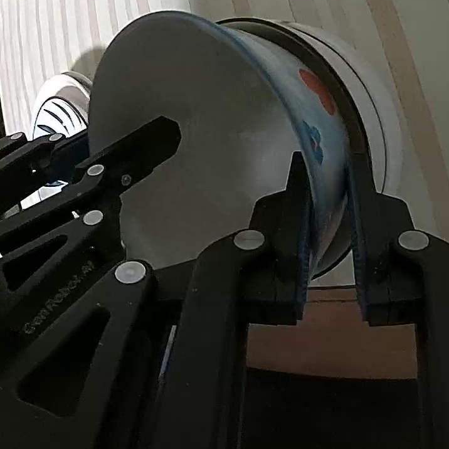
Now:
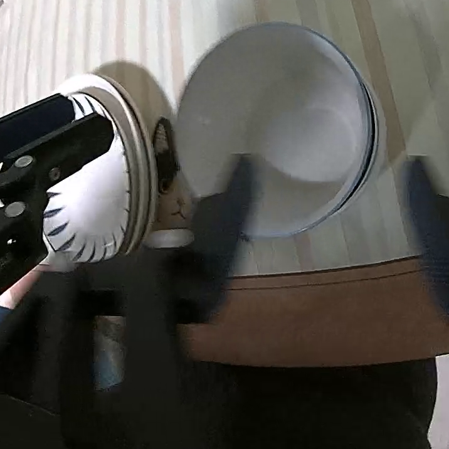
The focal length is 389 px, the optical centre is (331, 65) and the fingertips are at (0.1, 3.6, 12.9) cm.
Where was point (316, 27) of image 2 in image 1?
out of view
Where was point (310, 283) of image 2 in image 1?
[334, 298]
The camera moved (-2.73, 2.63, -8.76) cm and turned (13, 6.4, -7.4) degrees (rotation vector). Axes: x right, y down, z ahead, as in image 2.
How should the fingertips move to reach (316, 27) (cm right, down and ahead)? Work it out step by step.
In image 1: out of view, so can't triangulate
Estimated depth ≈ 31.6 cm
Right of the camera = (x - centre x) * depth / focal length = (316 - 331) * 31.6 / 389 = -1.2 cm
Down from the camera = (y - centre y) * depth / focal length = (27 - 65) * 31.6 / 389 = -3.1 cm
Offset = (right, down, depth) - fingertips = (-1.2, -3.1, 31.6) - (0.1, 3.6, 12.9) = (-1.3, -6.7, 18.7) cm
Between the fingers? no
